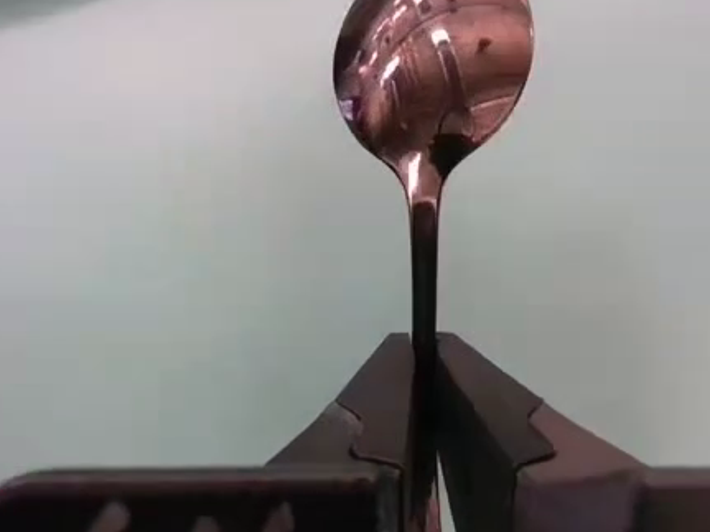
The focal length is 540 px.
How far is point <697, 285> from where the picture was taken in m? 0.142m or so.
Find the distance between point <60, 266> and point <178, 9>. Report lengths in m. Straight line: 0.085m.
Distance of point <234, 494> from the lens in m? The depth is 0.036m.
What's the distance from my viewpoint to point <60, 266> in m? Maybe 0.154m.
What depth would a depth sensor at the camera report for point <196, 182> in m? Maybe 0.156m.
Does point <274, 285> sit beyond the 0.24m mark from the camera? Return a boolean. False
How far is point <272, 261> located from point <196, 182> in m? roughly 0.033m
